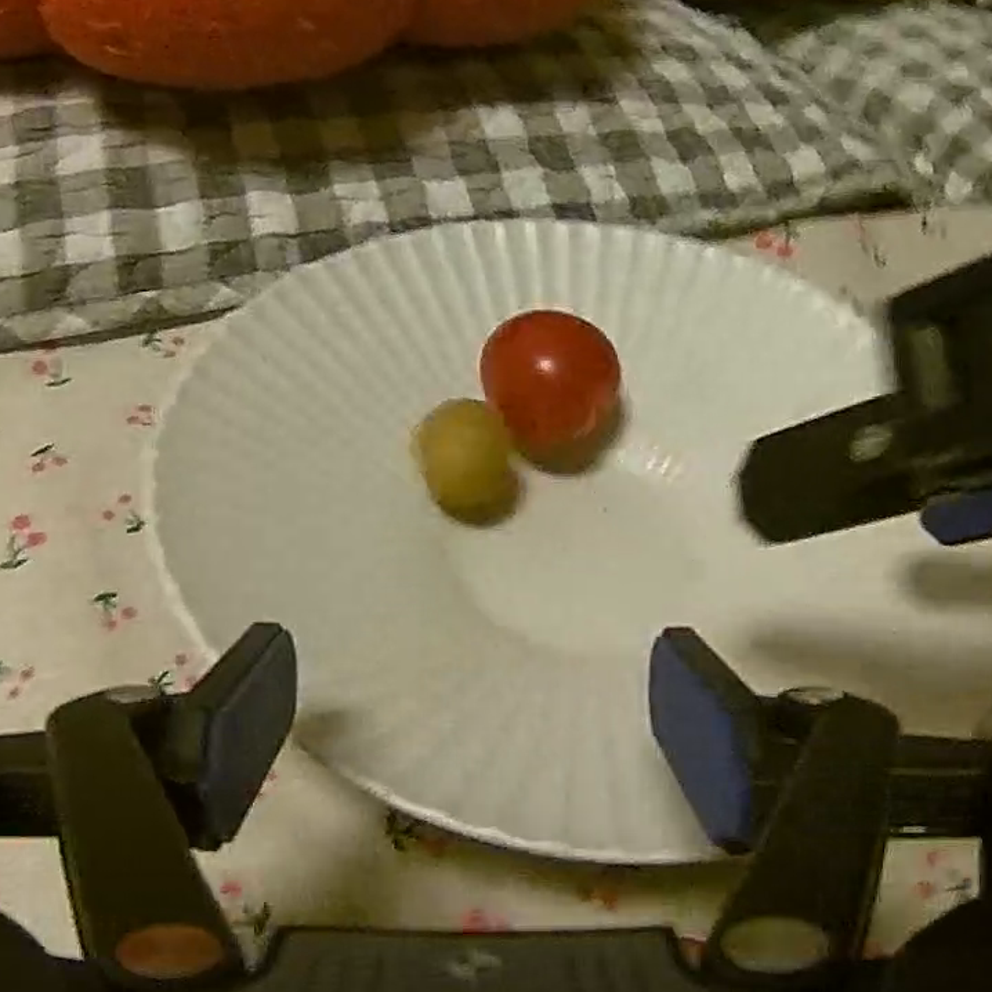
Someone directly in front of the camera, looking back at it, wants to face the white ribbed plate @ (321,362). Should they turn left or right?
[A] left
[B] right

[B] right

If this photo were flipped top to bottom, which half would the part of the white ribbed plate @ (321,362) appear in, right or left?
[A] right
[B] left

[B] left

